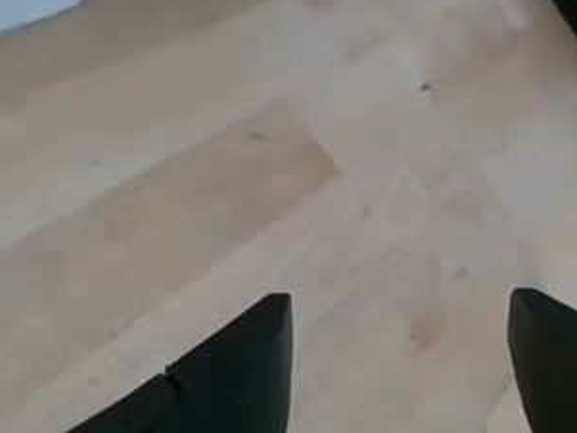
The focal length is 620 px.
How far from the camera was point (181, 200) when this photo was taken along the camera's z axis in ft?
0.85

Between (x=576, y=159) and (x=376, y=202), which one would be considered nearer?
(x=376, y=202)

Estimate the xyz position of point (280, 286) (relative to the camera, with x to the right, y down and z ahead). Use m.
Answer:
(-0.003, 0.030, 0.267)

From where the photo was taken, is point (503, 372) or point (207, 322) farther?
point (503, 372)

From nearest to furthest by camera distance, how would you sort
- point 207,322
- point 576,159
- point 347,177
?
point 207,322 → point 347,177 → point 576,159

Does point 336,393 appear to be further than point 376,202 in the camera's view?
No

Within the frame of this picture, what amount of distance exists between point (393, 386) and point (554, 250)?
153 millimetres

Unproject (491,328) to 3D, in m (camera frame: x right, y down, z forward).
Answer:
(0.105, 0.058, 0.315)

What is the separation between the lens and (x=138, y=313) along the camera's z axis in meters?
0.23

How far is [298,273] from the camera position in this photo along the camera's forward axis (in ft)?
0.90

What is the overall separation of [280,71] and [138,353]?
0.15 meters

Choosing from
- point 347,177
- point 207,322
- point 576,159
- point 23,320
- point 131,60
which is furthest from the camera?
point 576,159

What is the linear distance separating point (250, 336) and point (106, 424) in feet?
0.09

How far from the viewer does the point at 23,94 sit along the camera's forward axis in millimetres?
244

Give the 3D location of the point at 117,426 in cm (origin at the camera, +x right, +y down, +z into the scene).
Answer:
(-1.7, 2.1, 6.4)

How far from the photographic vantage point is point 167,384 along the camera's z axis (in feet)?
0.24

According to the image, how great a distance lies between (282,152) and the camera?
11.51 inches

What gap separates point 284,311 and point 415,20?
1.040 feet

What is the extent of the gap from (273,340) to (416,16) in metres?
0.33

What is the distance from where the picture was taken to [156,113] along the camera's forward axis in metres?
0.27

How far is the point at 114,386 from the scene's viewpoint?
222 mm

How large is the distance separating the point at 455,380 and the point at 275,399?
225 millimetres

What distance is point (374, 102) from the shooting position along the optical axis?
1.092 feet
